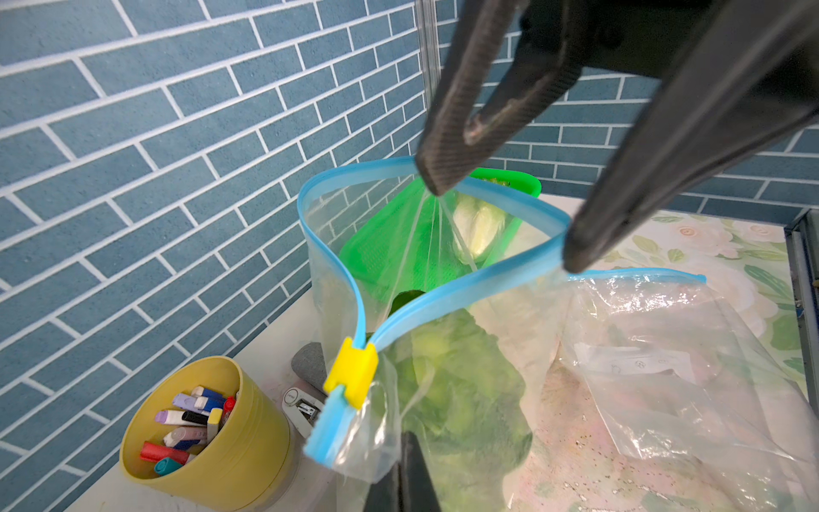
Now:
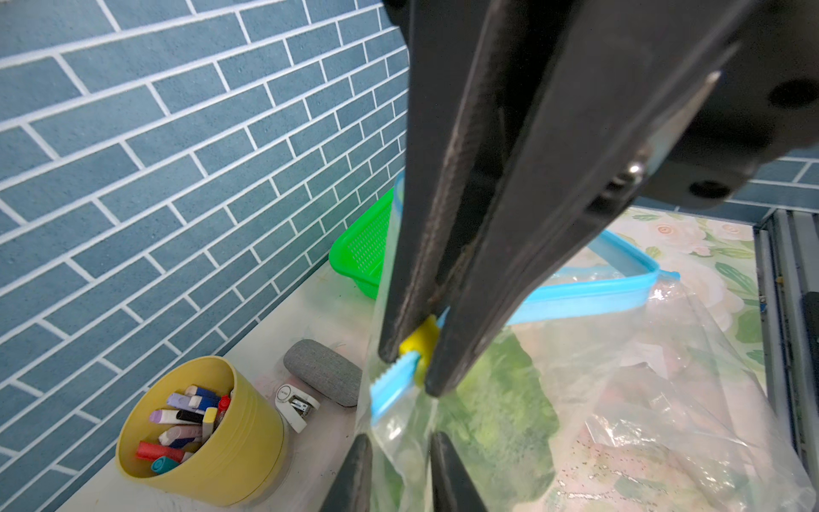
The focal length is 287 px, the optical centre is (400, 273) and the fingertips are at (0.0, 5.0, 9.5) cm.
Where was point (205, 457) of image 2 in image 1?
[208, 460]
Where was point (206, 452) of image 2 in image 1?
[209, 454]
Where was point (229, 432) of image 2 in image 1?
[233, 435]
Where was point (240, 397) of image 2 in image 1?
[245, 398]
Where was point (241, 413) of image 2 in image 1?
[246, 415]
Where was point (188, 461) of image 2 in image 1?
[191, 463]
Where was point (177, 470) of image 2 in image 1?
[180, 472]
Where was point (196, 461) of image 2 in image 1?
[198, 463]
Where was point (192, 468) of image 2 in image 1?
[195, 471]
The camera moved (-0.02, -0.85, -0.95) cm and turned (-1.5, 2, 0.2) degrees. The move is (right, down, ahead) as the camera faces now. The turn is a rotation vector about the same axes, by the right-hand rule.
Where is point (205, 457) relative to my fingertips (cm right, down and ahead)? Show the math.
In image 1: (208, 460)
Lens distortion: small
With the camera's turn undone = (208, 460) rotated by (1.5, -2, -0.2) degrees = (197, 455)
Disparity in x = 197 - 205 = -8 px, too small to triangulate
Estimated depth ≈ 26.1 cm
Right of the camera ≈ -17.8 cm
Down from the camera ≈ 15.6 cm
Offset = (right, down, depth) - fingertips = (-17.8, 15.6, 26.1) - (0.0, 5.0, 9.5) = (-17.8, 10.6, 16.6) cm
Is that point where the fingertips would close? no
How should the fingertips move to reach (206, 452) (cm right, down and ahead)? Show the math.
In image 1: (209, 454)
Lens distortion: small
With the camera's turn undone = (209, 454) rotated by (1.5, -2, -0.2) degrees = (198, 449)
Disparity in x = 198 - 206 = -8 px, too small to triangulate
Estimated depth ≈ 25.8 cm
Right of the camera ≈ -17.5 cm
Down from the camera ≈ 14.9 cm
Offset = (right, down, depth) - fingertips = (-17.5, 14.9, 25.8) - (0.0, 5.0, 9.5) = (-17.5, 9.9, 16.3) cm
Is that point where the fingertips would close? no
